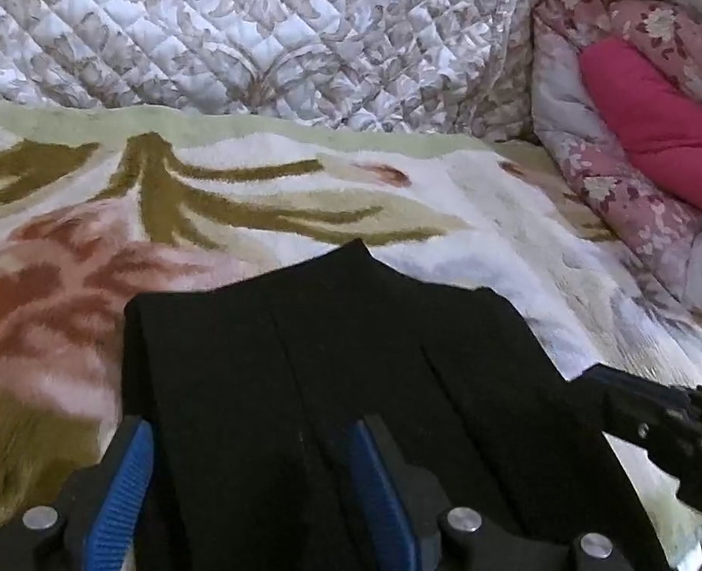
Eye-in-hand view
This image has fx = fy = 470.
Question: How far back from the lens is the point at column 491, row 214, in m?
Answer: 0.411

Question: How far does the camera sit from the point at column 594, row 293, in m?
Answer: 0.334

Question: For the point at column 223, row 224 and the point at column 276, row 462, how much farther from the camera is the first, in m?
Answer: 0.150

